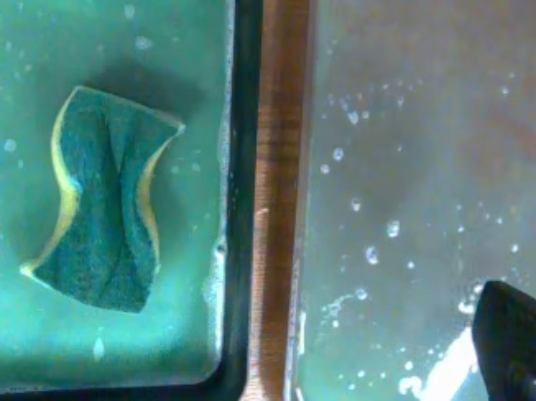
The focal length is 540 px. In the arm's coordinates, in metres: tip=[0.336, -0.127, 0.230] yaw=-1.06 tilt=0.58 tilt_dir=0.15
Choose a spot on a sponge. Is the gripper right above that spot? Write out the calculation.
Sponge: at (106, 199)
Where the gripper would land: (127, 214)
Error right in the image ≈ -0.012 m
Error up in the image ≈ 0.009 m
Image right, in the arm's axes = (cos(yaw), sin(yaw)) = (cos(-1.06), sin(-1.06)) = (0.489, -0.872)
Image up, in the arm's axes = (-sin(yaw), cos(yaw)) = (0.872, 0.489)
Move = error right × image right + error up × image up = -0.012 × (0.489, -0.872) + 0.009 × (0.872, 0.489) = (0.002, 0.015) m
Goal = tip + move = (0.336, -0.127) + (0.002, 0.015) = (0.338, -0.112) m
Distance to move = √(0.002² + 0.015²) = 0.015 m
Lined up (within 0.02 m)? 0.015 < 0.02, so yes
